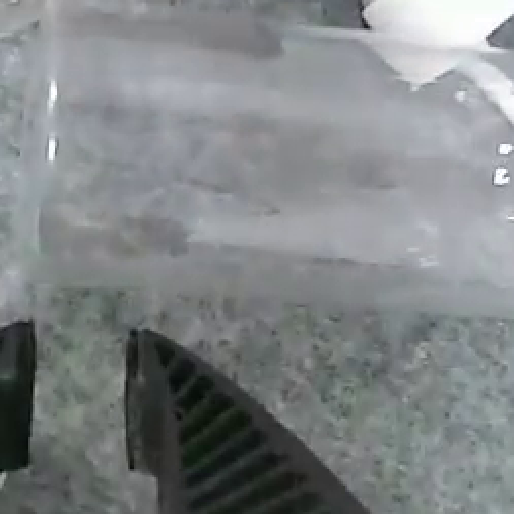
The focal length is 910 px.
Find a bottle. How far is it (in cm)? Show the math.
Pixel: (214, 153)
Edges: (375, 308), (398, 41)
Apparent size = √((398 − 375)² + (308 − 41)²) = 268 px
Real size ≈ 4.6 cm
Distance = focal length × real size / apparent size = 910 × 4.6 / 268 = 15.6 cm
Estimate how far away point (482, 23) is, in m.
0.159
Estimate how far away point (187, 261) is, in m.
0.147
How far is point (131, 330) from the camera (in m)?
0.150
